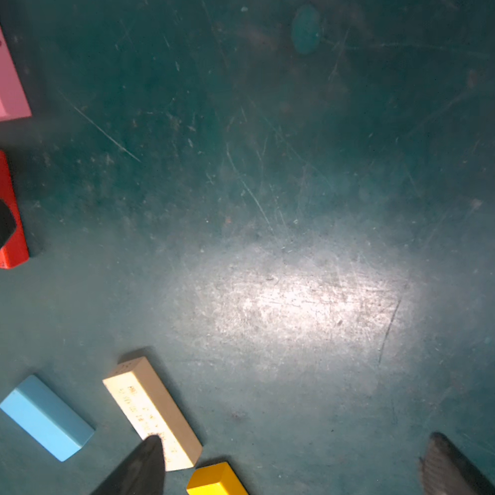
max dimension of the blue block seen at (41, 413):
2 inches
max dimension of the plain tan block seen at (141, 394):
3 inches
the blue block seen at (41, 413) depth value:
9 inches
